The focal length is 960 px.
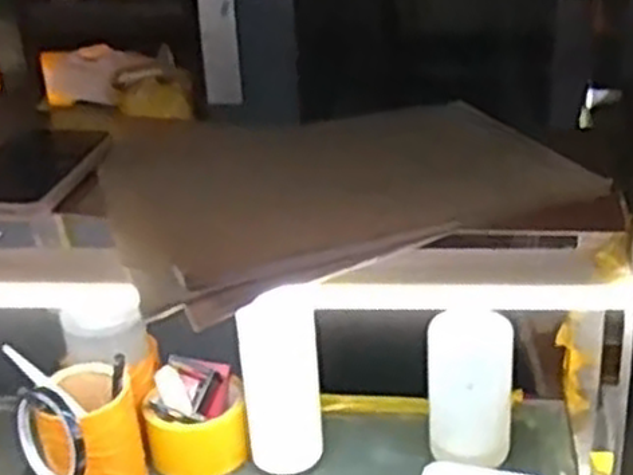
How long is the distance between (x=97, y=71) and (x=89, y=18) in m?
0.270

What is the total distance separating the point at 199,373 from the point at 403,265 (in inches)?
13.39

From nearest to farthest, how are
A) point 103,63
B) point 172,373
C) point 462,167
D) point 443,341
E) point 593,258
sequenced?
1. point 593,258
2. point 462,167
3. point 443,341
4. point 172,373
5. point 103,63

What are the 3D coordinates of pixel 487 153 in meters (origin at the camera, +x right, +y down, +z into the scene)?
(0.126, -0.062, 0.704)

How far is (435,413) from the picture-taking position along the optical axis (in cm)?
85.4

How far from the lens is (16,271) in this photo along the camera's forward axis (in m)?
0.757

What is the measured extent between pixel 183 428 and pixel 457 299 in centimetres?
27.6

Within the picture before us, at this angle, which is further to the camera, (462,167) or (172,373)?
(172,373)

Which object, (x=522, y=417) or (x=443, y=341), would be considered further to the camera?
(x=522, y=417)

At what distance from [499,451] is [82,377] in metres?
0.382

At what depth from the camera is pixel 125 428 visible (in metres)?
0.853

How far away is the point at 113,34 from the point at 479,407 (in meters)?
1.225

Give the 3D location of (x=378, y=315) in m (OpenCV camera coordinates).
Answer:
(0.055, 0.069, 0.844)

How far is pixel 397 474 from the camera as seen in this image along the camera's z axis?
2.839 feet

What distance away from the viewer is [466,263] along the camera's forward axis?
0.622 meters

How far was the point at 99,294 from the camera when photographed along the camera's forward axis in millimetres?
905

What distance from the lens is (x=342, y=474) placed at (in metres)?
0.884

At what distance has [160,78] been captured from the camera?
1898 millimetres

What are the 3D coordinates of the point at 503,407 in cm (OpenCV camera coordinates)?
(16.8, 15.3, 85.1)

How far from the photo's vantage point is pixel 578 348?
917 millimetres

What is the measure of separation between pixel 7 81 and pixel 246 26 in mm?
829

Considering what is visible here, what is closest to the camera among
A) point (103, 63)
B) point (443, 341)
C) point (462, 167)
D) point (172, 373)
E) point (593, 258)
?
point (593, 258)

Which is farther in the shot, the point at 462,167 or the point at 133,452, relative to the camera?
the point at 133,452
